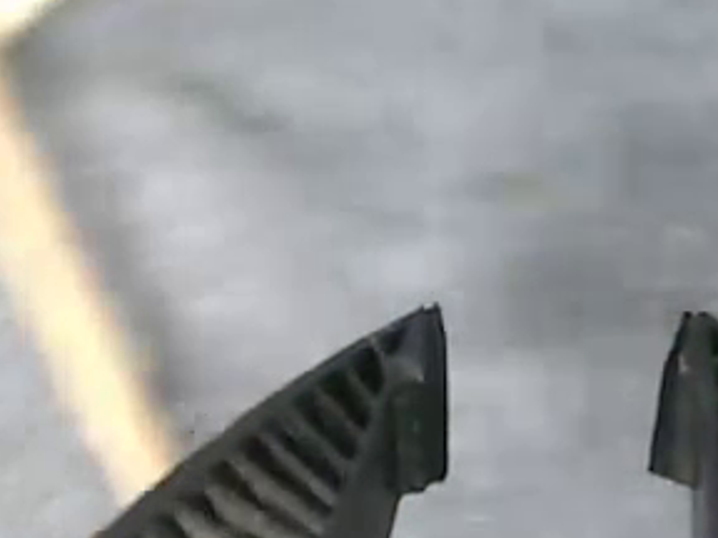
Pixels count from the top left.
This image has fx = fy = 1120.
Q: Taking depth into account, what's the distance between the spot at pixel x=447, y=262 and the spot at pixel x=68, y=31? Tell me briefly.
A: 0.058 meters or so.
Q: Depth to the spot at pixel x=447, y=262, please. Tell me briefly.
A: Depth: 0.145 meters.
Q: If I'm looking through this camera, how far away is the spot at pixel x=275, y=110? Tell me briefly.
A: Maybe 0.148 meters.
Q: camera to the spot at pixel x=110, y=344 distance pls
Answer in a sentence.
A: The spot at pixel x=110, y=344 sits about 0.156 meters away.
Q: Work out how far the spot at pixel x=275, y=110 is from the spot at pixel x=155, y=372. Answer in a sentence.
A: It's about 0.038 meters.
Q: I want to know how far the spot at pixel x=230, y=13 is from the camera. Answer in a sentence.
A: I'd estimate 0.147 meters.
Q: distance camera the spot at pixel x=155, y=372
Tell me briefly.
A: 0.155 meters, roughly.
